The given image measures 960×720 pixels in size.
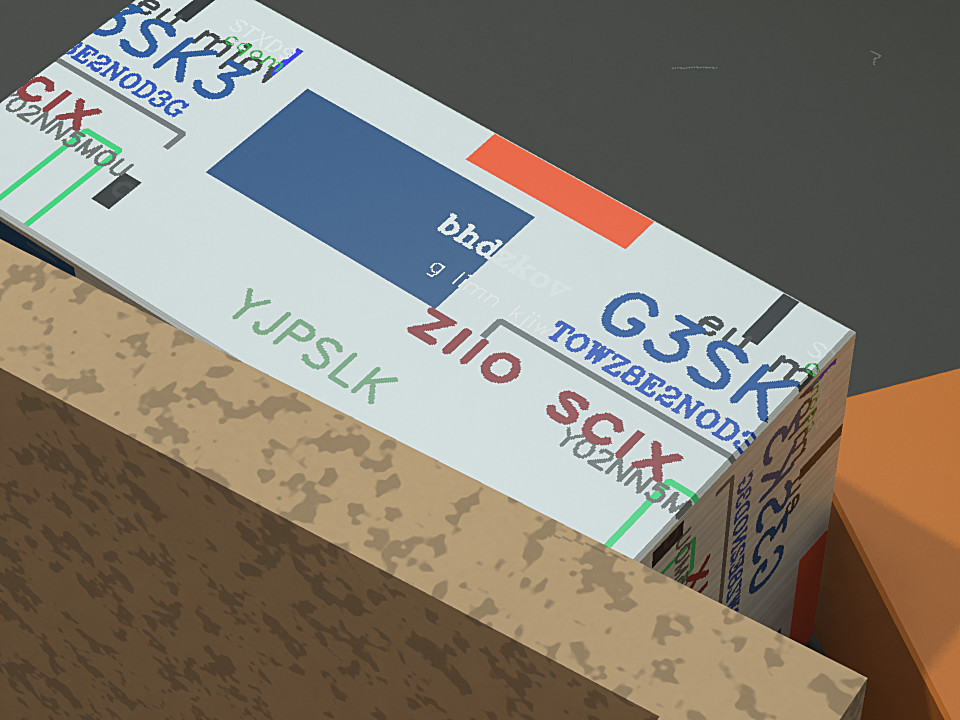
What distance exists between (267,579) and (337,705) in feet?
0.055

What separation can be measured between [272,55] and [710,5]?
0.549 feet

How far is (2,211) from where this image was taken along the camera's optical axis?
0.449m

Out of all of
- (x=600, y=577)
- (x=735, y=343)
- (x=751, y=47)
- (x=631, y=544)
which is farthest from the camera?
(x=751, y=47)

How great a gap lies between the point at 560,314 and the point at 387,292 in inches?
1.13

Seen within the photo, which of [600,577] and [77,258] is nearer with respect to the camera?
[600,577]

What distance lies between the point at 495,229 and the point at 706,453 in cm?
5.9

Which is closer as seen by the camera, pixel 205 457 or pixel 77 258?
pixel 205 457

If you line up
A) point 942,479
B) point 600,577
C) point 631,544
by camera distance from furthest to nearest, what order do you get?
point 942,479
point 631,544
point 600,577

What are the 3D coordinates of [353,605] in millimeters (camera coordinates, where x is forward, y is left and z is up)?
(240, 11, -22)

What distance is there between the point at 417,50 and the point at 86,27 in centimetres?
7.7

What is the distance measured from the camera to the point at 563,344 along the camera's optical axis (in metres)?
0.428

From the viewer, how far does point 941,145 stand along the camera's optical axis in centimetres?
58.1

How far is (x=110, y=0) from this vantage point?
0.615m

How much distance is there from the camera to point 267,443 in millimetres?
242

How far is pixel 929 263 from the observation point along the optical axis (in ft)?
1.829

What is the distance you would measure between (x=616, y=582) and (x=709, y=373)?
0.637 ft

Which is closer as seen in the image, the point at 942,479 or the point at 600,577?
the point at 600,577

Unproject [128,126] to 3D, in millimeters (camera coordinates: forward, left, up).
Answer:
(462, 61, 41)

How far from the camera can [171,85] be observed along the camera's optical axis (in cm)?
46.9

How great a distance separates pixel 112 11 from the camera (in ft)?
2.010

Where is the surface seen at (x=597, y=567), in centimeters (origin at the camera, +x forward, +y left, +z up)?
(23.3, -1.0, -1.8)

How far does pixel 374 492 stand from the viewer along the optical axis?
0.238m
